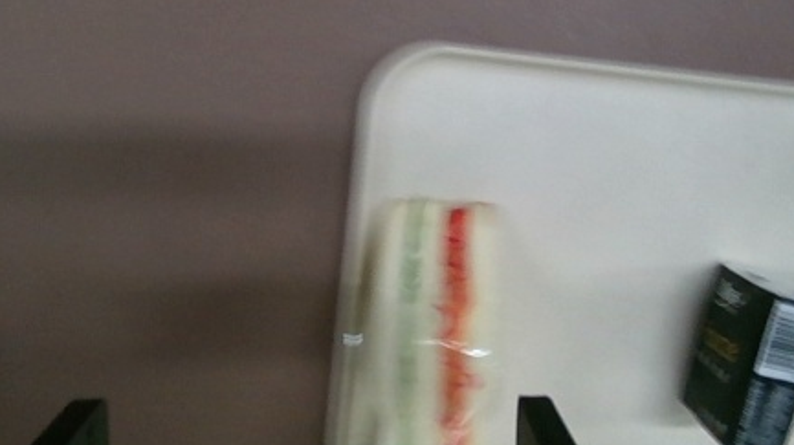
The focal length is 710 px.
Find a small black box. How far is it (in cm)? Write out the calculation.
Pixel: (760, 332)
Edge pixels: (724, 443), (774, 284)
Span in pixels = √((774 - 724)² + (443 - 284)²) = 167 px
Physical span ≈ 7.4 cm
Distance from the camera = focal length · physical span / span in pixels = 710 · 7.4 / 167 = 31.5 cm
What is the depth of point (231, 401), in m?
0.34
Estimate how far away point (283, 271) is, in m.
0.34
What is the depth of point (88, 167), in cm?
33.2
